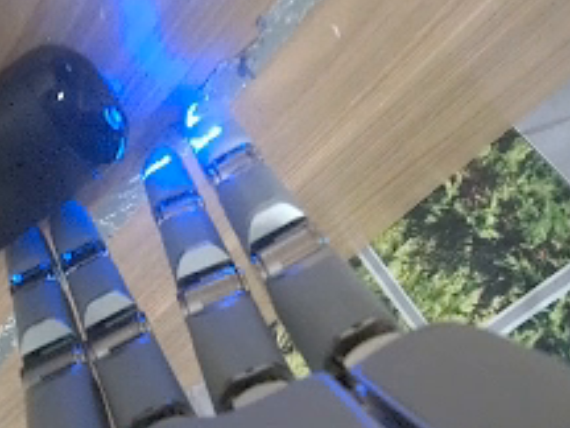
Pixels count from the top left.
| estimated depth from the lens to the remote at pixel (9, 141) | 12.7 cm |
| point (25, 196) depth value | 13.5 cm |
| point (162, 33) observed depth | 15.5 cm |
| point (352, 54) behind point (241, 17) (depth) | 5.3 cm |
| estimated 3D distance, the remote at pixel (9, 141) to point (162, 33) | 5.0 cm |
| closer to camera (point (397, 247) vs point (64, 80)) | point (64, 80) |
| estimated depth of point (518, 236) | 40.1 cm |
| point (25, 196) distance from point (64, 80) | 2.8 cm |
